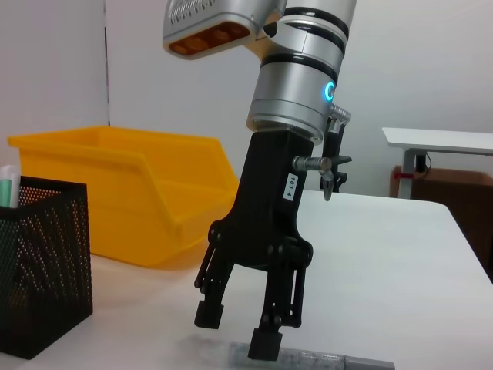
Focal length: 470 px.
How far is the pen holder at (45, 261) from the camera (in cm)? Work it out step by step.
Real span ≈ 12.6 cm
Edges: (46, 179), (46, 348)
Apparent span = 348 − 179 = 169 px
Distance = focal length × real span ÷ apparent span = 470 × 12.6 ÷ 169 = 35.0 cm
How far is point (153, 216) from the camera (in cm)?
44.4
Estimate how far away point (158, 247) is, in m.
0.452
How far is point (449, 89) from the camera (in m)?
2.689
